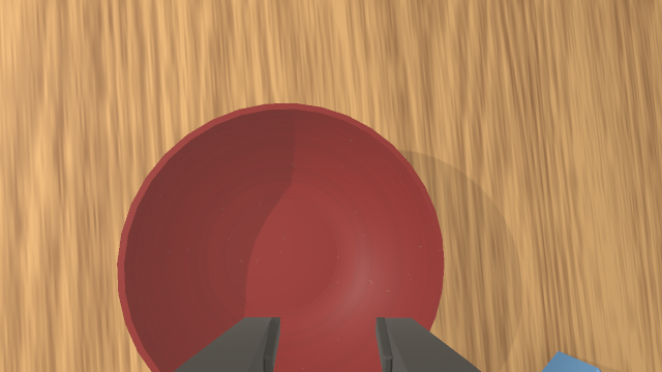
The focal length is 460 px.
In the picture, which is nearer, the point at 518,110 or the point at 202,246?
the point at 202,246

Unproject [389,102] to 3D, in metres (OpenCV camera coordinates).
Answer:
(0.037, -0.053, 0.289)

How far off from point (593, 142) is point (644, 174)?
4.5 cm

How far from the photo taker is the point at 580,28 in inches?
12.52

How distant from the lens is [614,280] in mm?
309

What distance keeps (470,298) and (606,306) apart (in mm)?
99

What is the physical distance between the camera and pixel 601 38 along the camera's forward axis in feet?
1.051

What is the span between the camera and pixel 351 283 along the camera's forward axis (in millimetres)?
270

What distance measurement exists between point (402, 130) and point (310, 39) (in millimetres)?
81

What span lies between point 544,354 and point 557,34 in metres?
0.215

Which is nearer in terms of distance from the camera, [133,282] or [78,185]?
[133,282]

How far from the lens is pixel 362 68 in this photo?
0.945 feet

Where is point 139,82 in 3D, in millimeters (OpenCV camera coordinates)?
(-111, -60, 263)

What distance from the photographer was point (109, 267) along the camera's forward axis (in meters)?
0.254

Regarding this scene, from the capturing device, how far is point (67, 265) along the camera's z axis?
250 mm

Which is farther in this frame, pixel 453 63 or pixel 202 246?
pixel 453 63

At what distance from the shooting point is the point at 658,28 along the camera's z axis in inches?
12.97
